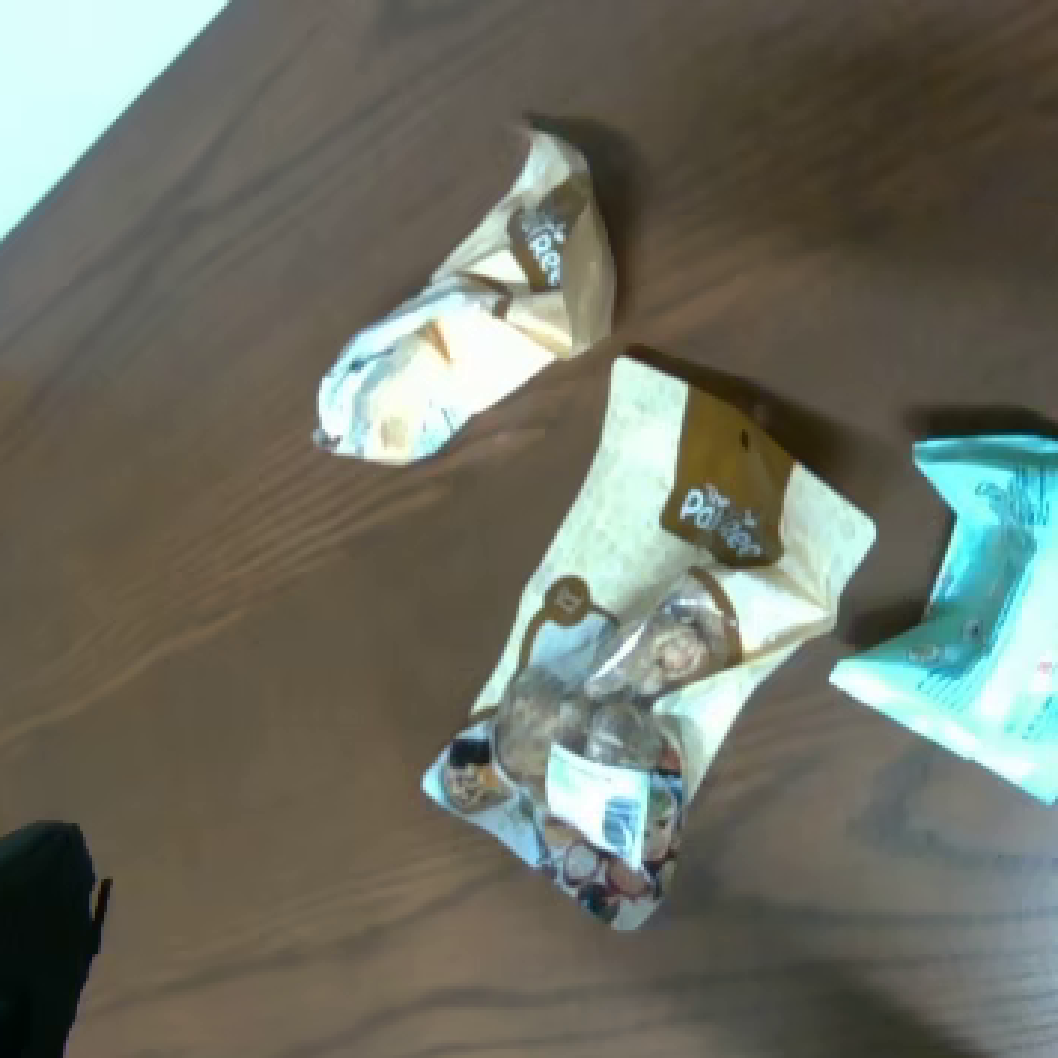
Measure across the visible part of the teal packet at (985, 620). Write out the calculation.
Physical size ≈ 11.2 cm
Endpoints: (941, 744), (1051, 442)
Apparent size = √((1051 - 941)² + (744 - 442)²) = 321 px
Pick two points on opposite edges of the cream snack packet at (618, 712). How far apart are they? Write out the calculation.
Physical size ≈ 20.6 cm
Endpoints: (543, 870), (756, 427)
Apparent size = √((756 - 543)² + (870 - 427)²) = 492 px
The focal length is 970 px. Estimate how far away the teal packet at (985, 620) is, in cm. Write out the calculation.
Distance = focal length × physical size / apparent size = 970 × 11.2 / 321 = 33.8 cm
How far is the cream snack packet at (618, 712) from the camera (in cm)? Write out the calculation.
Distance = focal length × physical size / apparent size = 970 × 20.6 / 492 = 40.6 cm
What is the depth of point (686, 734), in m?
0.41
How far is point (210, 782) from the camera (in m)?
0.58
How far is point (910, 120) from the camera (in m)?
0.38
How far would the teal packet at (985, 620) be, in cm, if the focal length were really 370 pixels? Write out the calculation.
Distance = focal length × physical size / apparent size = 370 × 11.2 / 321 = 12.9 cm
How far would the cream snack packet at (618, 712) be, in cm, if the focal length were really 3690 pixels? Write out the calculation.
Distance = focal length × physical size / apparent size = 3690 × 20.6 / 492 = 154.5 cm
